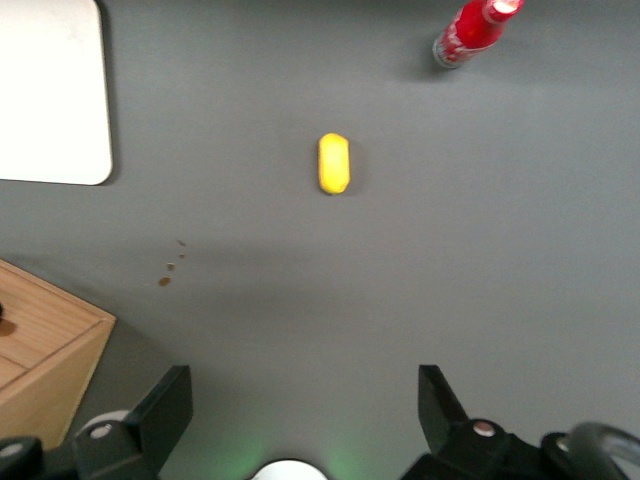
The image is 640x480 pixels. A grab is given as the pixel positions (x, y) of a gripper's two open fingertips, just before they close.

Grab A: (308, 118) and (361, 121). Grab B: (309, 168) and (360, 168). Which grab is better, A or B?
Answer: B

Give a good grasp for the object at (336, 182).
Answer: [[313, 164], [355, 163]]

